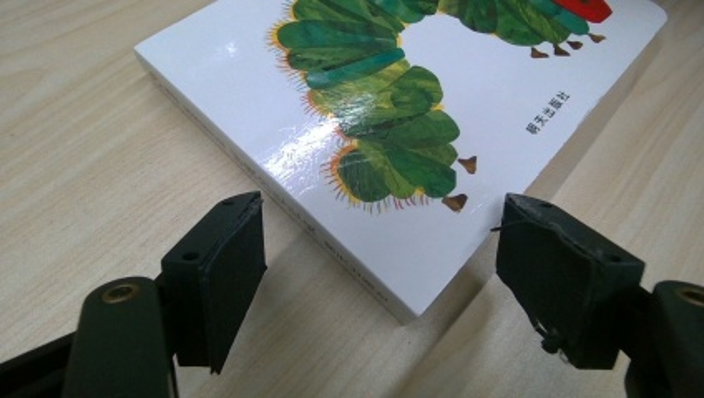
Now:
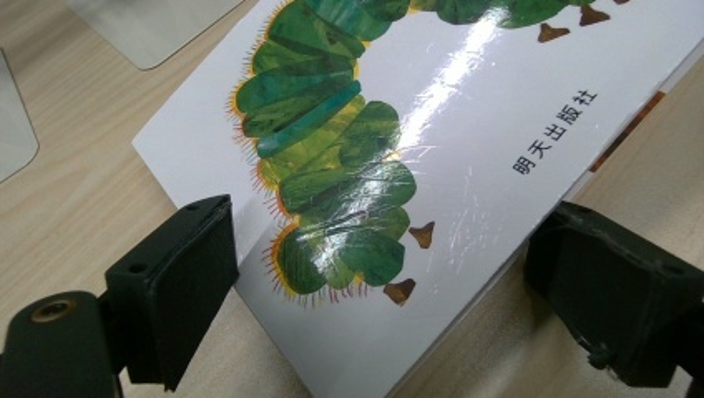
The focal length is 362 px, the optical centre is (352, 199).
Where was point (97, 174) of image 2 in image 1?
[61, 77]
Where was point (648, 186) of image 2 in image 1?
[599, 137]
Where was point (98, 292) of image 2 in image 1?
[81, 199]
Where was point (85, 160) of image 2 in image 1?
[41, 58]
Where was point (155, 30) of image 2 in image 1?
out of view
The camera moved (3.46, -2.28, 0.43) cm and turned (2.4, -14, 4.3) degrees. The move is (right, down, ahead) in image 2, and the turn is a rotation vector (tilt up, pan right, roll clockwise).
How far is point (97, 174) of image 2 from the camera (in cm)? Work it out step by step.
Same point in image 1: (61, 77)
Lens distortion: small
Without the rotation = (61, 77) rotated by (-2.4, 14, -4.3) degrees = (181, 125)
Disparity in x = 181 - 97 = 84 px
Pixels from centre = 181 - 352 = -171 px
Depth = (focal length * move right - pixels from centre * move ahead) / disparity = (362 * 3.46 - (-171) * 0.43) / 84 = (1252.52 - (-73.53)) / 84 = 1326.05 / 84 = 15.8 cm
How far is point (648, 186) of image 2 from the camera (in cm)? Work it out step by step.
Same point in image 1: (599, 137)
Lens distortion: small
Without the rotation = (599, 137) rotated by (-2.4, 14, -4.3) degrees = (748, 113)
Disparity in x = 748 - 648 = 100 px
Pixels from centre = 748 - 352 = 396 px
Depth = (focal length * move right - pixels from centre * move ahead) / disparity = (362 * 3.46 - 396 * 0.43) / 100 = (1252.52 - 170.28) / 100 = 1082.24 / 100 = 10.8 cm
